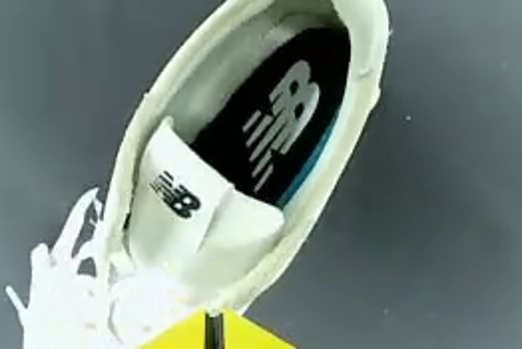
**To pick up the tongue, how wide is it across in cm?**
4.8

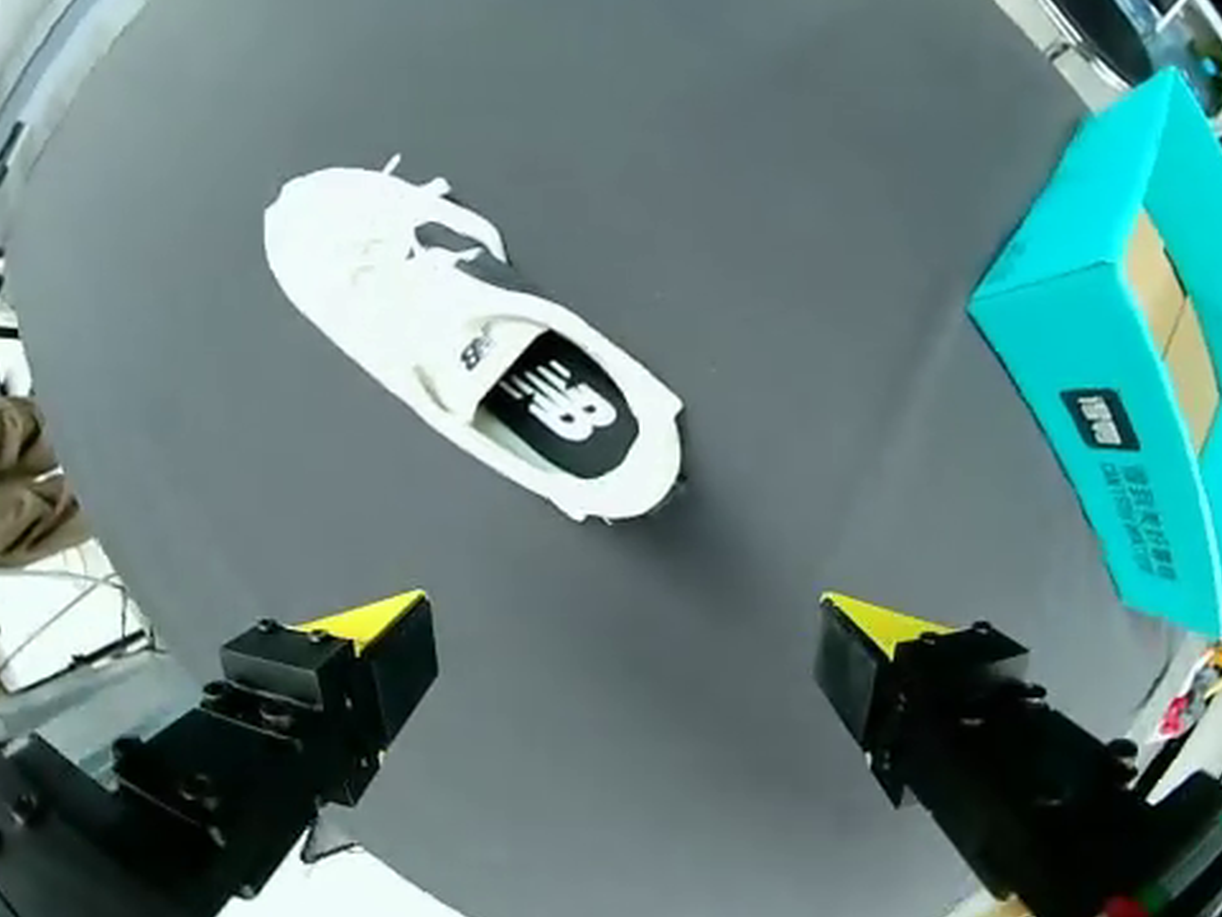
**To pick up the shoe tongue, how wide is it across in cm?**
4.7

